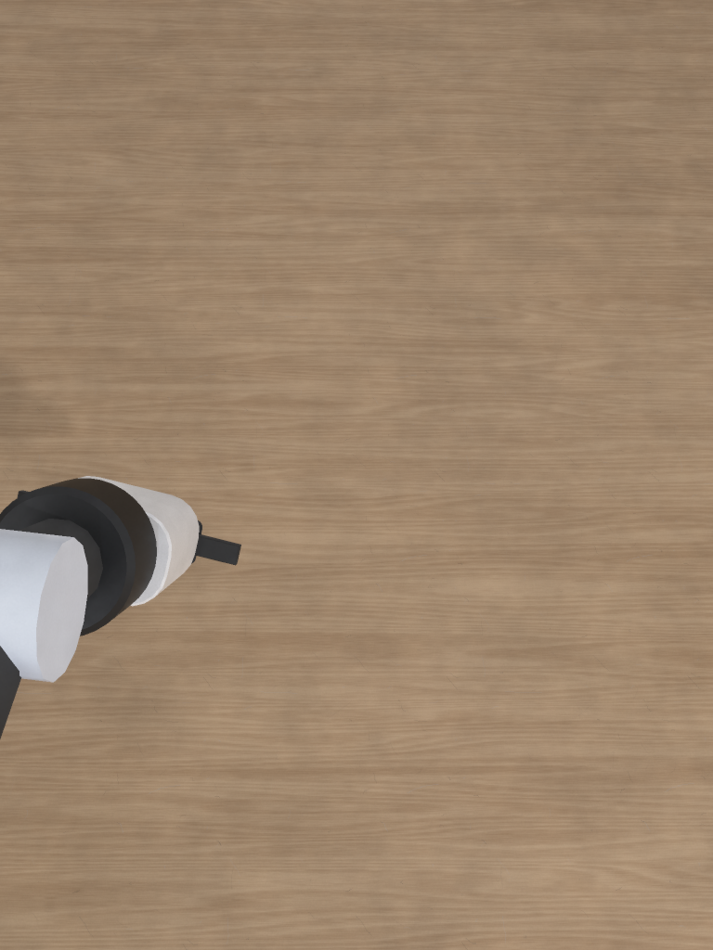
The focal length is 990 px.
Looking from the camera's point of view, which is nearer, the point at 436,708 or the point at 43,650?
the point at 43,650

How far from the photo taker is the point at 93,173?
3.178 feet

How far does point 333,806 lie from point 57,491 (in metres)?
0.327

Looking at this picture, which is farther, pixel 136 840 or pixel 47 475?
pixel 47 475

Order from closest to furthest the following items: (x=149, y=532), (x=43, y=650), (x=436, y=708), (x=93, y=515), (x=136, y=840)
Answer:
(x=43, y=650) → (x=93, y=515) → (x=149, y=532) → (x=136, y=840) → (x=436, y=708)

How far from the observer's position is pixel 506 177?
97.4cm

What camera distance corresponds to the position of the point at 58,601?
0.358 m

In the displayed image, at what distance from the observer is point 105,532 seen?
1.422 feet

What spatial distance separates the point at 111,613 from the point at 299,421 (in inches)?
15.67

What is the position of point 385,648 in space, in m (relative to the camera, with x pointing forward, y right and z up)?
(0.714, 0.021, -0.124)

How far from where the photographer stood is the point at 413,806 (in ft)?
2.152

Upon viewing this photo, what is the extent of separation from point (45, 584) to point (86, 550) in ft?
0.256

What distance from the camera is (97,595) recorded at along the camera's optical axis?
43.7cm

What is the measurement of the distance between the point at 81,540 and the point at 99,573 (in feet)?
0.064

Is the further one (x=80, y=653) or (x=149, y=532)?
(x=80, y=653)

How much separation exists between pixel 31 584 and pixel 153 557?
0.412 feet

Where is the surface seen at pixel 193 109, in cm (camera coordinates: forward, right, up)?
(102.1, -16.7, 37.6)

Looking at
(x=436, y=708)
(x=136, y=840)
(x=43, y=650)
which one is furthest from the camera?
(x=436, y=708)

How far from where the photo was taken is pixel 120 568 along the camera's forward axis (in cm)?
43.5

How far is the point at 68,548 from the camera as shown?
0.363m

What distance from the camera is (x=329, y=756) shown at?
67.3 cm

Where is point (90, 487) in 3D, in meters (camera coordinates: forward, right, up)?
(0.447, -0.120, -0.006)
